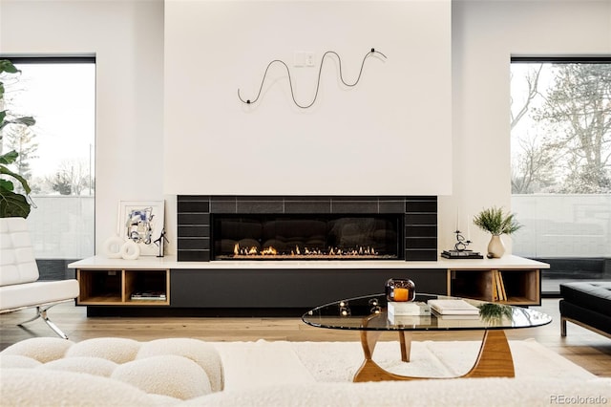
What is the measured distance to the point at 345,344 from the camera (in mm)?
3438

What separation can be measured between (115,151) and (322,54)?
218 centimetres

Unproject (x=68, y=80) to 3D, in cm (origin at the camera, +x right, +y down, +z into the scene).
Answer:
(-239, -124, 511)

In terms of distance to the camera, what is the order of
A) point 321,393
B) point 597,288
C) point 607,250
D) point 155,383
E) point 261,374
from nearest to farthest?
point 321,393 < point 155,383 < point 261,374 < point 597,288 < point 607,250

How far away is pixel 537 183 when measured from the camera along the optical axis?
5152 mm

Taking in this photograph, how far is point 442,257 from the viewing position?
4.64m

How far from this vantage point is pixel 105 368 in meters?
1.55

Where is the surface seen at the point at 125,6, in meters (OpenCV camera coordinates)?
(-1.74, -1.91, 4.91)

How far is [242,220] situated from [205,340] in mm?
1420

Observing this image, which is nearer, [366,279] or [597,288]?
[597,288]

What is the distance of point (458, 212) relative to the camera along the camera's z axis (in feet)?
16.1

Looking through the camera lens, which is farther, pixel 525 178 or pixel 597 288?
pixel 525 178

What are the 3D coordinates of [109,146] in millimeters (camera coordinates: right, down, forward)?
(-1887, -546, 4879)

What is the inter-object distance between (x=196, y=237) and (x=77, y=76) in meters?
2.16

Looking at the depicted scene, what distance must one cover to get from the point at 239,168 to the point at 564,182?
3.31m

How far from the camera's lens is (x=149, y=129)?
4898 mm

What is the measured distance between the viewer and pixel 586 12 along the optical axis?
16.3ft

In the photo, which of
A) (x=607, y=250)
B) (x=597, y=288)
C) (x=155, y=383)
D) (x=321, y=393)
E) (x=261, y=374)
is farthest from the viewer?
(x=607, y=250)

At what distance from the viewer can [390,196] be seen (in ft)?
14.7

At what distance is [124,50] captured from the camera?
4.91m

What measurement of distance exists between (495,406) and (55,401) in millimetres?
548

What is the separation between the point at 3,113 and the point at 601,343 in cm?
511

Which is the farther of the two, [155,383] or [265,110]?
[265,110]
